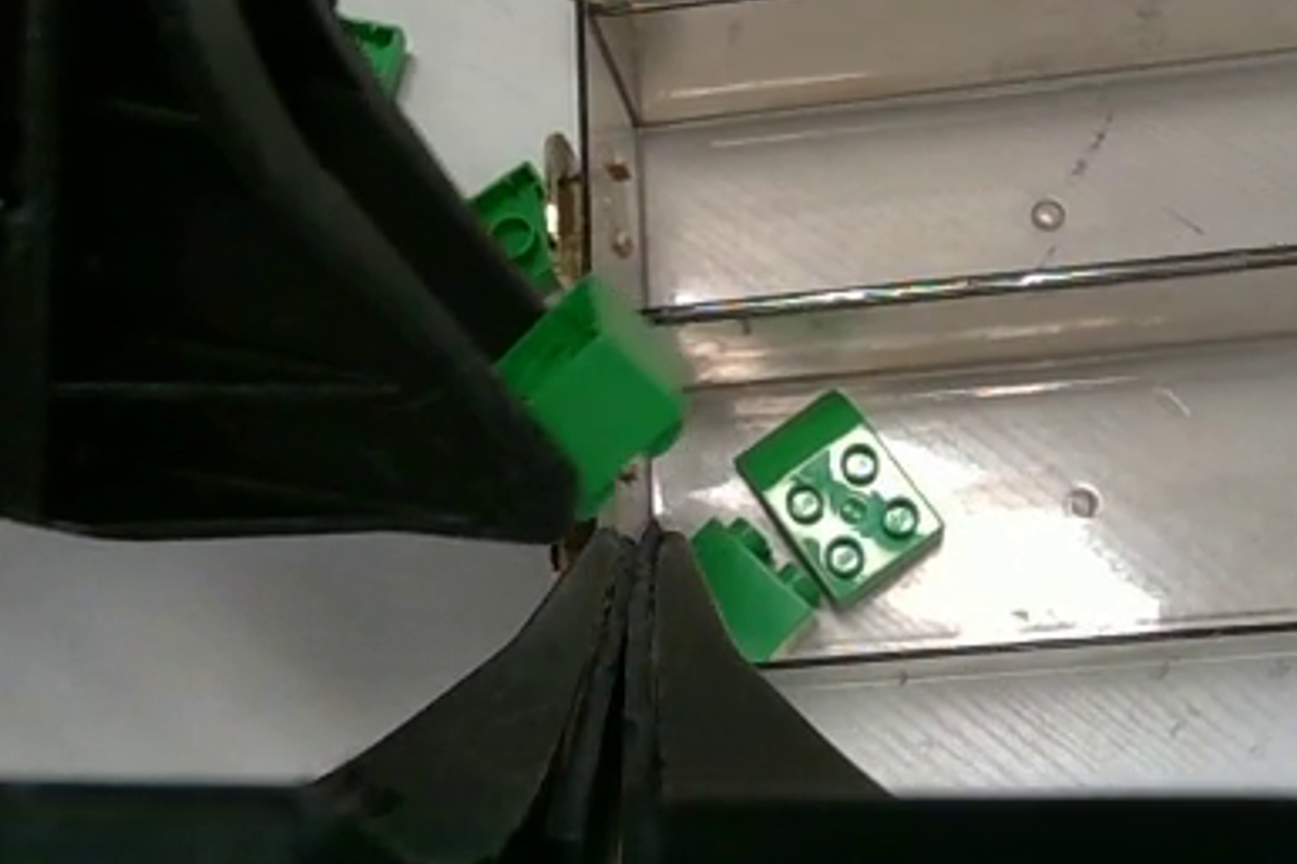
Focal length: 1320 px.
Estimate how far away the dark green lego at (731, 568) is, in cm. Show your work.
True size: about 3.3 cm
Edge pixels: (696, 533), (796, 633)
Size in the image = sqrt((796 - 696)^2 + (633 - 533)^2) = 141 px
Depth = focal length * true size / size in the image = 1320 * 3.3 / 141 = 30.9 cm
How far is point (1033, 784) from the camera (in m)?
0.313
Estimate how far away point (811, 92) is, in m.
0.360
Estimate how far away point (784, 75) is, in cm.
35.1
